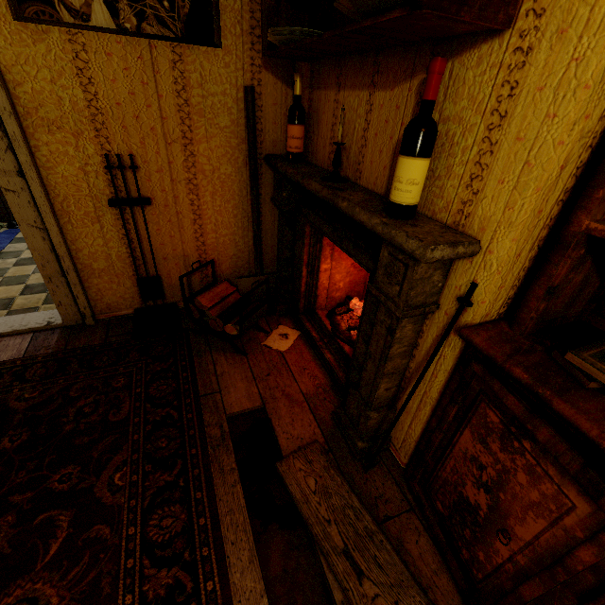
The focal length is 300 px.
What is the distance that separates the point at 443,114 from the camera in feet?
3.40

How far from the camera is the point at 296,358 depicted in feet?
7.26

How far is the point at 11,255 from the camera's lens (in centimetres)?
320

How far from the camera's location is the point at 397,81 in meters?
1.21

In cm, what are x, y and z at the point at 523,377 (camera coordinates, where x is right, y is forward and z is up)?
(64, 87, -22)

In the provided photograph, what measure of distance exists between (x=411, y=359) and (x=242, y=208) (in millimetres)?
1709

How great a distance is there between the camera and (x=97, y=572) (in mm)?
1162

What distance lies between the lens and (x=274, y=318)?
260 centimetres

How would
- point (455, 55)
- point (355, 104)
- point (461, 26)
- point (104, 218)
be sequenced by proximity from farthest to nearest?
point (104, 218) → point (355, 104) → point (455, 55) → point (461, 26)

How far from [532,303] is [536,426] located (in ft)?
1.25

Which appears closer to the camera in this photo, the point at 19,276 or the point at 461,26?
the point at 461,26

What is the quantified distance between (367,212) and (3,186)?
2.11m

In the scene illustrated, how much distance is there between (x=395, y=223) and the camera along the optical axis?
1.07 meters

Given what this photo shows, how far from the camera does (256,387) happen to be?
1.97 metres

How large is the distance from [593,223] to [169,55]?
2.17 m

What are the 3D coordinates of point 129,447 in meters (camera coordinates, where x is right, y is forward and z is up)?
(-0.90, 1.57, -0.75)

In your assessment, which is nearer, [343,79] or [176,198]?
[343,79]

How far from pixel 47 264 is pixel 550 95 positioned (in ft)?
8.88

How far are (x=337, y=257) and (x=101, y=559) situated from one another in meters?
2.04

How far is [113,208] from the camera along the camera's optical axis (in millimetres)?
2045

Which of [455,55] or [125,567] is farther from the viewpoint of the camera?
[125,567]

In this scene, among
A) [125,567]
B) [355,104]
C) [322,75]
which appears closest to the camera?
[125,567]

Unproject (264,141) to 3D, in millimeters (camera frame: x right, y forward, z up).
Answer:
(-276, 2178, 1160)
